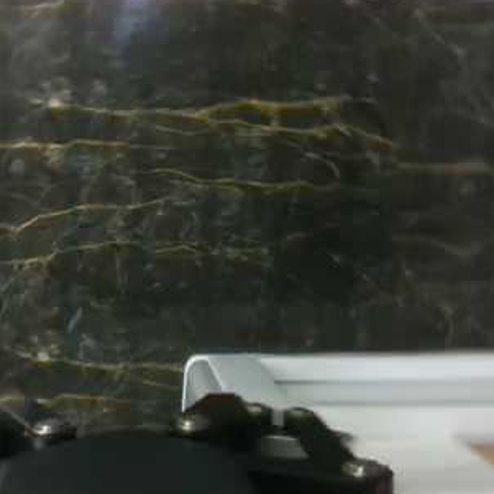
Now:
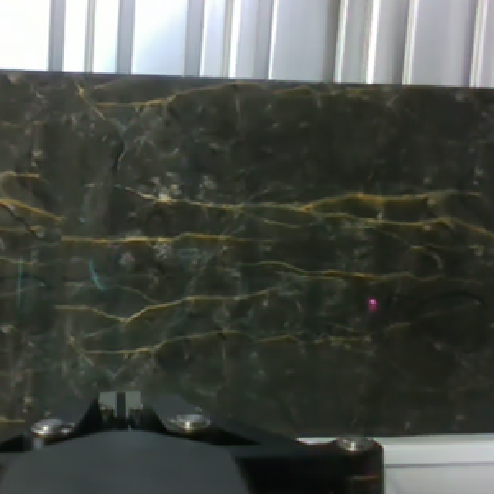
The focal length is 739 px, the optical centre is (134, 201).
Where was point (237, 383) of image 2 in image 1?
[129, 296]
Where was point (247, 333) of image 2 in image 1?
[141, 244]
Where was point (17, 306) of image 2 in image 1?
out of view
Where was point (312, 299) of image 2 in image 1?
[208, 209]
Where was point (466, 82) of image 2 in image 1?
out of view
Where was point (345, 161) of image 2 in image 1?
[238, 66]
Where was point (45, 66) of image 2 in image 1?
out of view
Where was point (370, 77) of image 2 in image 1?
out of view
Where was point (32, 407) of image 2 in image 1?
out of view
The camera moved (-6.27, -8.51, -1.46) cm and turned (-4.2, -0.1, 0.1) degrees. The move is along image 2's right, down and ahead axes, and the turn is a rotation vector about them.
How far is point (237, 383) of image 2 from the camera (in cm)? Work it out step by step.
In image 1: (129, 296)
Lens distortion: small
Without the rotation = (129, 296) rotated by (4.2, 0.1, -0.1) degrees = (130, 241)
Shift in y = 241 − 383 = -142 px
Pixels from centre = 241 − 201 = 40 px
Depth = (focal length × move down − pixels from centre × move ahead) / shift = (739 × (-8.51) − 40 × (-1.46)) / (-142) = (-6288.89 − (-58.4)) / (-142) = -6230.49 / (-142) = 43.9 cm
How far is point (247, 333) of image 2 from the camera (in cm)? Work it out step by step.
In image 1: (141, 244)
Lens distortion: small
Without the rotation = (141, 244) rotated by (4.2, 0.1, -0.1) degrees = (142, 190)
Shift in y = 190 − 333 = -143 px
Pixels from centre = 190 − 201 = -11 px
Depth = (focal length × move down − pixels from centre × move ahead) / shift = (739 × (-8.51) − (-11) × (-1.46)) / (-143) = (-6288.89 − 16.06) / (-143) = -6304.95 / (-143) = 44.1 cm
